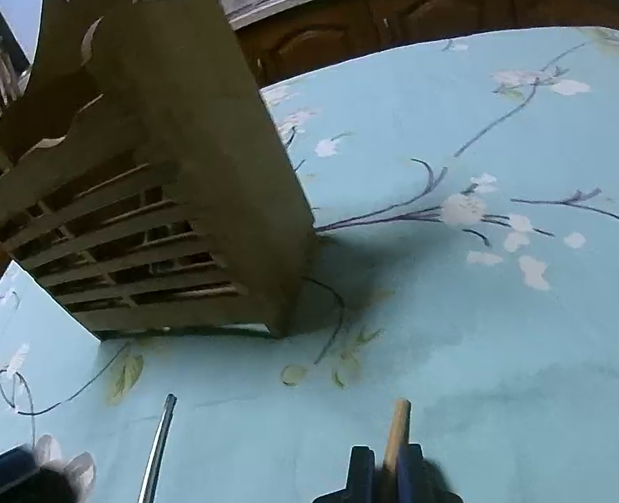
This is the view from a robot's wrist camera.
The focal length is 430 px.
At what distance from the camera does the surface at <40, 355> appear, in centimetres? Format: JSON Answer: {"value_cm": 26.5}
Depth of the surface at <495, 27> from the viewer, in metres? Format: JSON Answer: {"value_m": 0.954}
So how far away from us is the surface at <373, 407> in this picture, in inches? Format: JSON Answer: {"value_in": 5.2}
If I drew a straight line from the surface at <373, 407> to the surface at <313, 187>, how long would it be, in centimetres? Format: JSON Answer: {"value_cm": 15.0}
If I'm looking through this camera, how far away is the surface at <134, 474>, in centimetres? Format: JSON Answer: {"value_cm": 15.4}
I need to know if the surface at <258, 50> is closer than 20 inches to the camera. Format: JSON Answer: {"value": false}
